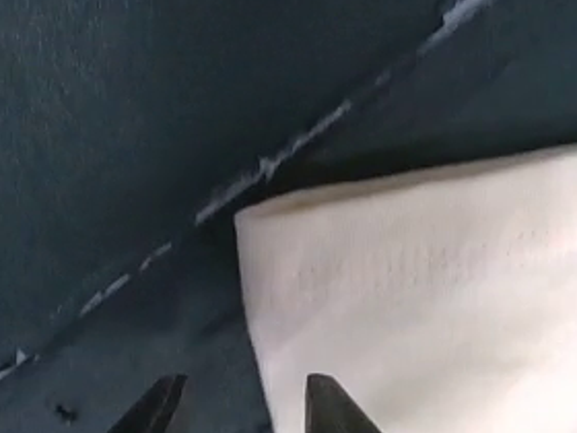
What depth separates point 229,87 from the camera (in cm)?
14.9

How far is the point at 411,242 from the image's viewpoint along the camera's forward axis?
0.16 metres

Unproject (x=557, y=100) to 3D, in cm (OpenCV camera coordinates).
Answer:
(5.1, -2.2, 15.8)

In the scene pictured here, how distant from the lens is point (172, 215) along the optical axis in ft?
0.50

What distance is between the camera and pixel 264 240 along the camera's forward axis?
0.15 metres

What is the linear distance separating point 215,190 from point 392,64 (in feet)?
0.13

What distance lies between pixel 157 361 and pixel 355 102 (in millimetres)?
64

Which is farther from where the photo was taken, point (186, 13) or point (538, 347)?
point (538, 347)

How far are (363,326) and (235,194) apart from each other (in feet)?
0.12

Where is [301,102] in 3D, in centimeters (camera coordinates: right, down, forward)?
(0.2, -2.1, 15.1)

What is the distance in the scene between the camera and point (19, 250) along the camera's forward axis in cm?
15.1

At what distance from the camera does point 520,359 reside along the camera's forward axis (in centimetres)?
16.5

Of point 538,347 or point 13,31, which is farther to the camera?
point 538,347

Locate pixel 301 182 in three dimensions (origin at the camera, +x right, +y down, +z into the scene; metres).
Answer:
(0.002, -0.006, 0.155)

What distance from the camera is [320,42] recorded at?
149 mm

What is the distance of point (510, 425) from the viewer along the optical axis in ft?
0.56

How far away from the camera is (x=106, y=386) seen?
161 millimetres

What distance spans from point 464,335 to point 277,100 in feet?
0.20

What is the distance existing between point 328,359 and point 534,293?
1.67 inches

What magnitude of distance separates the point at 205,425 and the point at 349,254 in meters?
0.05
